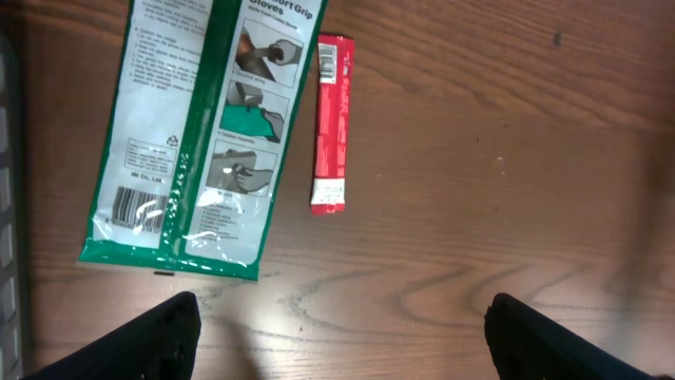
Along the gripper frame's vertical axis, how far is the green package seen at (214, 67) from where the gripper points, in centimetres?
up: 4.2
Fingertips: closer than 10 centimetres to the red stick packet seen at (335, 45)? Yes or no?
No.
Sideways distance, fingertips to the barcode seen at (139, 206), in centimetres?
left: 15.5
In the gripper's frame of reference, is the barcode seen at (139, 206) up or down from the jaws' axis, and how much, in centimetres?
down: 5.5
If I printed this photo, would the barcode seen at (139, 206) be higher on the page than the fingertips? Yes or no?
Yes.
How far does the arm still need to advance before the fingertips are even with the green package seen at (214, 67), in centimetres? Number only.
20.4
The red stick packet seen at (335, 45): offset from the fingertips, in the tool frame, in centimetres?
left: 0.4, then up: 5.5, then forward: 24.7
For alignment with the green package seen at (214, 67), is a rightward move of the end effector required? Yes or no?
No.
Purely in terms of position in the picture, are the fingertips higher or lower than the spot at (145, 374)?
Higher.
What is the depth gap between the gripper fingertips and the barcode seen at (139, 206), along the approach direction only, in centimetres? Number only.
16.1
